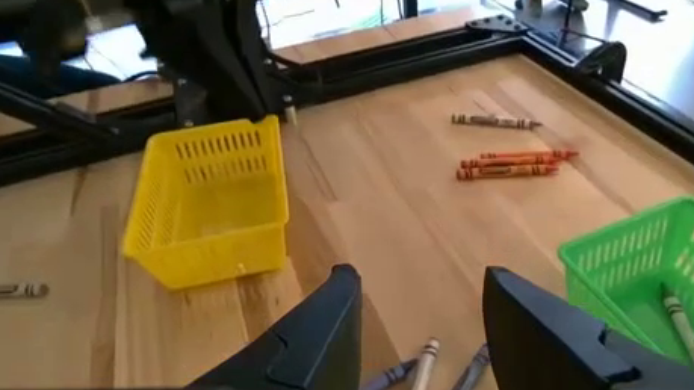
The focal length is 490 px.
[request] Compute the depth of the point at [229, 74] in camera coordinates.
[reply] It's about 29.6 cm away.
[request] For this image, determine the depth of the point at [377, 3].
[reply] About 326.3 cm from the camera.
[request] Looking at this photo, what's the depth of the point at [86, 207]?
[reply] It's about 47.4 cm away.
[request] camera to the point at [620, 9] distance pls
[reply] 289.9 cm.
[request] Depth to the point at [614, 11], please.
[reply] Roughly 289.1 cm from the viewpoint.
